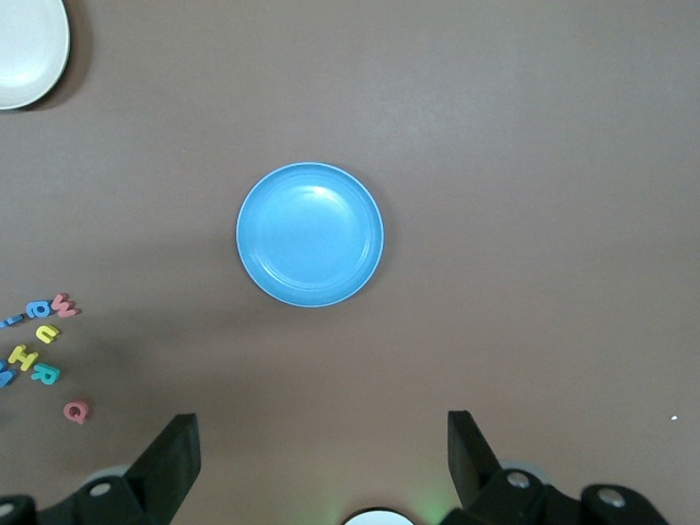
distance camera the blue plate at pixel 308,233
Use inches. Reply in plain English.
The camera sees the blue plate at pixel 308,233 at a depth of 23.2 in.

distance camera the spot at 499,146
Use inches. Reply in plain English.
The camera sees the spot at 499,146 at a depth of 22.4 in.

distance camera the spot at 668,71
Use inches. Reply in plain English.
The camera sees the spot at 668,71 at a depth of 21.7 in.

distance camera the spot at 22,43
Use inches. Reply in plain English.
The camera sees the spot at 22,43 at a depth of 20.7 in.

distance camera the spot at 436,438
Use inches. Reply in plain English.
The camera sees the spot at 436,438 at a depth of 26.4 in.

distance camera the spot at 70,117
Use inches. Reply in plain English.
The camera sees the spot at 70,117 at a depth of 21.8 in.

